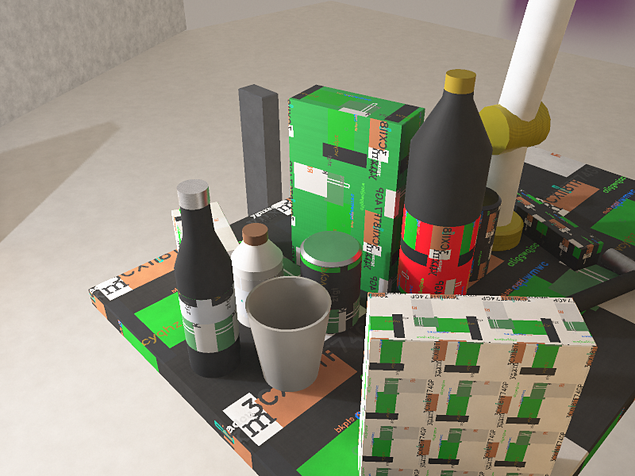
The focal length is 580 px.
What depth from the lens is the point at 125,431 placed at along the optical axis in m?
1.70

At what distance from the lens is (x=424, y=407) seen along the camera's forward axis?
0.46 m

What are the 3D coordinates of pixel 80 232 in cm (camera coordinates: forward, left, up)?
(258.9, 105.9, 2.3)

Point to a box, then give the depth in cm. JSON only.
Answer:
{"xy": [469, 383], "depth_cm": 44.5}

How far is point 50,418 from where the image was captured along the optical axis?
174.2cm

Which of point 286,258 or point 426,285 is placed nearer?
point 426,285

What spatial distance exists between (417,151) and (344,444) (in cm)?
31.2

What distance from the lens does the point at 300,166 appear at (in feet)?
2.44

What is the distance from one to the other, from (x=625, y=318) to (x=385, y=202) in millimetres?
349

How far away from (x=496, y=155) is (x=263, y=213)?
1.242 ft

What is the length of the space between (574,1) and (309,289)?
17.85 inches

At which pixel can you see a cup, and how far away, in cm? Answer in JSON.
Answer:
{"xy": [290, 347], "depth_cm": 59.0}

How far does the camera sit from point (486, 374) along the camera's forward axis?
43.8 cm

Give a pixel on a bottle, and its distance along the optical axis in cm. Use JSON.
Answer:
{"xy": [205, 287], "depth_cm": 58.6}

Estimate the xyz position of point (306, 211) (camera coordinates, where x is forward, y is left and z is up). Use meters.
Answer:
(0.776, 0.014, 0.036)

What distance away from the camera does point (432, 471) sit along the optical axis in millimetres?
508

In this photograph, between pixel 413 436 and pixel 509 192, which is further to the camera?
pixel 509 192

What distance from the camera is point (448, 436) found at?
481 mm

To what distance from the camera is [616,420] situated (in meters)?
0.62

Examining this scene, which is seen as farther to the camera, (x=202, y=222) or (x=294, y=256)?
(x=294, y=256)
